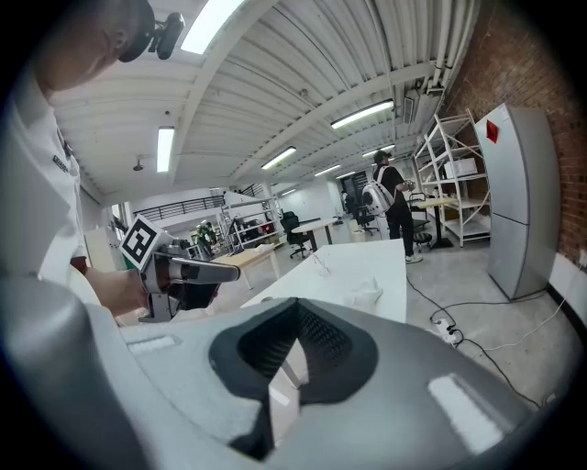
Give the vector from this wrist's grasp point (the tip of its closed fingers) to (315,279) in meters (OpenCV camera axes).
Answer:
(0.097, 0.175, 0.525)

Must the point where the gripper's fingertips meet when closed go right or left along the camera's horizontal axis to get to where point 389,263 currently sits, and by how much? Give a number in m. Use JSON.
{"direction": "right", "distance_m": 0.417}

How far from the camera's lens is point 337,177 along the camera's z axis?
16.353ft

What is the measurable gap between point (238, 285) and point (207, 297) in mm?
2953

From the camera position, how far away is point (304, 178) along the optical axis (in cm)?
478.9

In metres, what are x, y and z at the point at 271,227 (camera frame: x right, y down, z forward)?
(-0.837, -0.119, 4.689)

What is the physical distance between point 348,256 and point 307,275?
269 mm

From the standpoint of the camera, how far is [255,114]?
1857mm

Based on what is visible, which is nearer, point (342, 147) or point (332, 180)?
point (342, 147)

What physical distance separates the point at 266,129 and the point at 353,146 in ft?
10.33

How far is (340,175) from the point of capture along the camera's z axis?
4959 millimetres

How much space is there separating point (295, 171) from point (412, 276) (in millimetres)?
4508

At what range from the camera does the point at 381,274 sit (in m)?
0.50

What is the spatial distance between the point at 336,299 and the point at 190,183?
15.104 feet

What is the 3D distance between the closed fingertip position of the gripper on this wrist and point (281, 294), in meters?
0.52

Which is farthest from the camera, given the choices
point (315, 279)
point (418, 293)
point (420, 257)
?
point (420, 257)

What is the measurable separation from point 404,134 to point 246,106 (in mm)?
4830

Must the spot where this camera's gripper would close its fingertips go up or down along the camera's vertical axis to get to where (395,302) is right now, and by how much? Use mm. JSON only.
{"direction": "down", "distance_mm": 158}

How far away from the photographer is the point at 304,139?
312.9 centimetres

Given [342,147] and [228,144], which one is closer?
[228,144]

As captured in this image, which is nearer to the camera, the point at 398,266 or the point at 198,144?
the point at 398,266

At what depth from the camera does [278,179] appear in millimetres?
4757

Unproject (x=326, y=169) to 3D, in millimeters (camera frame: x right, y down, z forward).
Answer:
(1047, -2189, 4721)

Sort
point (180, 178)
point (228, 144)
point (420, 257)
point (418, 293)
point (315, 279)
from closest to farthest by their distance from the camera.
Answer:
1. point (315, 279)
2. point (418, 293)
3. point (420, 257)
4. point (228, 144)
5. point (180, 178)

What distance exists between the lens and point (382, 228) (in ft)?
11.53

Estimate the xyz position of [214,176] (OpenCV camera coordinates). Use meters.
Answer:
(-2.506, -1.639, 3.752)

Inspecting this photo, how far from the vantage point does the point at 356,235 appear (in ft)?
8.19
